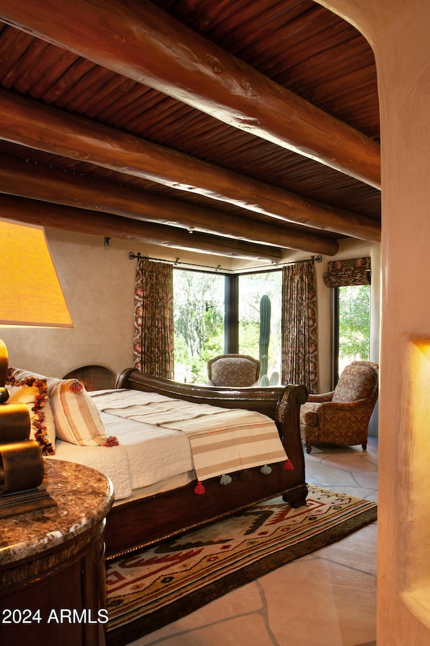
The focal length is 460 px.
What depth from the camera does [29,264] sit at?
116 cm

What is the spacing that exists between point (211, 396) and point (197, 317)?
12.1 ft

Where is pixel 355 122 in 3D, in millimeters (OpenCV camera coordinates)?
(941, -1340, 3055)

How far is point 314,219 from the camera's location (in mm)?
4727

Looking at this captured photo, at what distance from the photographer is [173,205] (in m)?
4.71

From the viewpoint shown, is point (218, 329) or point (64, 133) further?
point (218, 329)

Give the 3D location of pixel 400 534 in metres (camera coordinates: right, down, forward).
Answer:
(0.50, 0.57, 1.24)

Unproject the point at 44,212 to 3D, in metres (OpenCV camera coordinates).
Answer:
(-1.73, -1.12, 4.64)

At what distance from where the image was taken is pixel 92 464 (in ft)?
7.78

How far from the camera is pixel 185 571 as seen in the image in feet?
8.26

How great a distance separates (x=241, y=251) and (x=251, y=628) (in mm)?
4933

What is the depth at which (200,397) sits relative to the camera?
387 cm

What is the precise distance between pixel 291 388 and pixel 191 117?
203 centimetres

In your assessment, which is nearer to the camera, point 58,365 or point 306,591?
point 306,591

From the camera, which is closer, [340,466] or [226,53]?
[226,53]

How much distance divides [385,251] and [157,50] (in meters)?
1.39

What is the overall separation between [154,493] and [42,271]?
1862 millimetres

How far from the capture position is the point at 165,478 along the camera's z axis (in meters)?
2.69

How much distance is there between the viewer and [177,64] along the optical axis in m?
2.04

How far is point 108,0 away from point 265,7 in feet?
2.15

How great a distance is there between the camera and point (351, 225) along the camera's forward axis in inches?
203

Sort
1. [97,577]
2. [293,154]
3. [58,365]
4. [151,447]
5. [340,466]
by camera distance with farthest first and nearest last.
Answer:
[58,365] → [340,466] → [293,154] → [151,447] → [97,577]

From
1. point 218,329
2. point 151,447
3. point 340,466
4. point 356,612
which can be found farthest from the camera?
point 218,329
